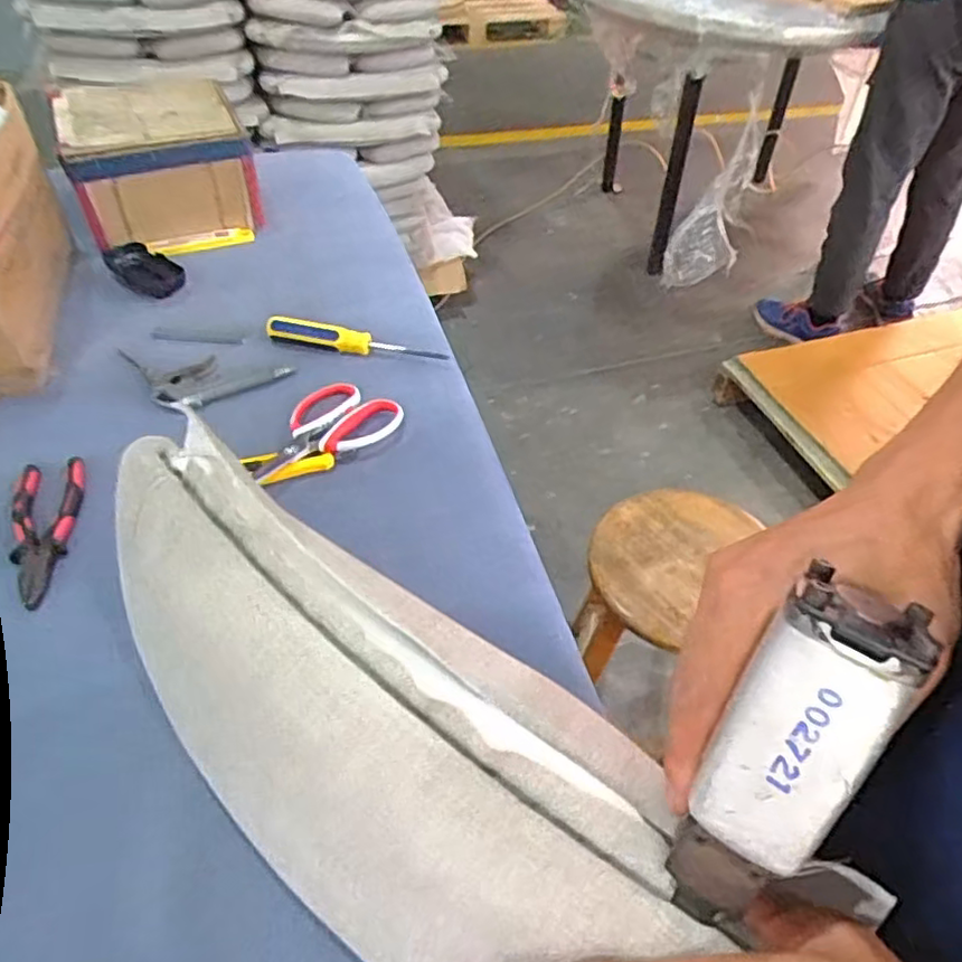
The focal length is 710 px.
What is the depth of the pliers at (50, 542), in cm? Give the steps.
Edges: (77, 457), (28, 610)
Physical span across the view ≈ 13.3 cm
Span in pixels = sqrt((77 - 28)^2 + (610 - 457)^2) = 161 px
Distance = focal length * physical span / span in pixels = 710 * 13.3 / 161 = 58.7 cm
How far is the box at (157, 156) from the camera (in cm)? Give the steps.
Edges: (62, 167), (256, 167)
Physical span across the view ≈ 25.2 cm
Span in pixels = 256 - 62 = 194 px
Distance = focal length * physical span / span in pixels = 710 * 25.2 / 194 = 92.2 cm
